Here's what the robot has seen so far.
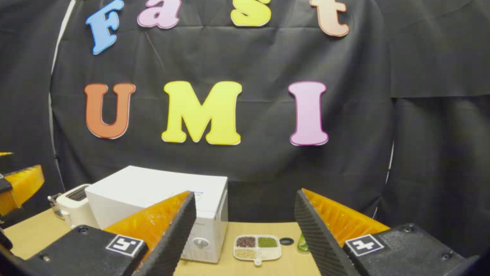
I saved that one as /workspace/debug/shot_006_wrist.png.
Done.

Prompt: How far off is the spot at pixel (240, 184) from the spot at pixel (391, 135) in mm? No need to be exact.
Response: 788

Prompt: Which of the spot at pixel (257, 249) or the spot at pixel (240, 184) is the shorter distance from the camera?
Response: spot at pixel (257, 249)

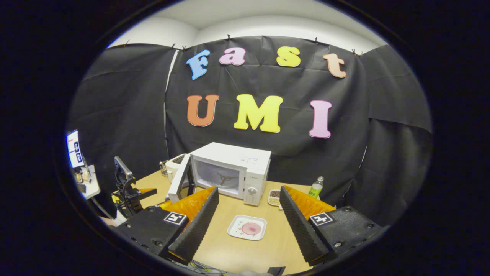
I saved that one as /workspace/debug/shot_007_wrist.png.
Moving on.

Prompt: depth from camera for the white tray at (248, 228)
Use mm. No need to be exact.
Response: 402

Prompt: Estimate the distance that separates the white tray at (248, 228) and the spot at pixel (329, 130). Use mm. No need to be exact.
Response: 854

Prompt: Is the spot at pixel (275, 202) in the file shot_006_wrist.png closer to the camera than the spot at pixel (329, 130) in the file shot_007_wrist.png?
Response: no

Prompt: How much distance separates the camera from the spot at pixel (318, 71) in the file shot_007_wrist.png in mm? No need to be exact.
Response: 663

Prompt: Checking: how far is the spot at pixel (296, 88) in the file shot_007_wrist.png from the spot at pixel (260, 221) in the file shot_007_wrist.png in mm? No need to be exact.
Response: 967

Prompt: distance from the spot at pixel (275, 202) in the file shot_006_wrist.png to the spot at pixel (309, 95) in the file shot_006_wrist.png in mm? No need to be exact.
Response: 574

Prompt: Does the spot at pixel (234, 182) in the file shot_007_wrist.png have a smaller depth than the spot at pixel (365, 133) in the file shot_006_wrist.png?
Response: yes

